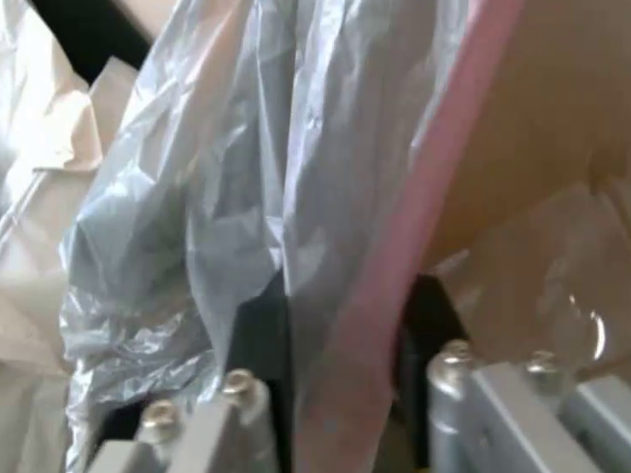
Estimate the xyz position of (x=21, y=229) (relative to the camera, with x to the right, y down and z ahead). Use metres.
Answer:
(-0.365, -0.007, 0.508)

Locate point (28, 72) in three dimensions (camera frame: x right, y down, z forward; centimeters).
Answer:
(-41.8, -17.9, 59.0)

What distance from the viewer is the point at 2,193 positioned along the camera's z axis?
57.9 centimetres

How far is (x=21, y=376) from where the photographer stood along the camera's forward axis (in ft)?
1.321

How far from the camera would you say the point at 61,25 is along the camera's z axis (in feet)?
2.114

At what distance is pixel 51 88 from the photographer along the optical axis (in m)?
0.595

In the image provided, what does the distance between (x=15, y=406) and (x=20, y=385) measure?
0.015 metres

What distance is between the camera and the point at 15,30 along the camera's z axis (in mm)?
584

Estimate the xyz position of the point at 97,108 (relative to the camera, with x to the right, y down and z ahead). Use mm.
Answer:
(-329, -145, 616)

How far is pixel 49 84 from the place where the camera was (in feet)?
1.949

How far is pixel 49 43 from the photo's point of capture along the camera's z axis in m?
0.594

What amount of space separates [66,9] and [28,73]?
11.0 centimetres

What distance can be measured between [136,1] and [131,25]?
0.102 ft

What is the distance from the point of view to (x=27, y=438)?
0.408 meters

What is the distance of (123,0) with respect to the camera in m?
0.693
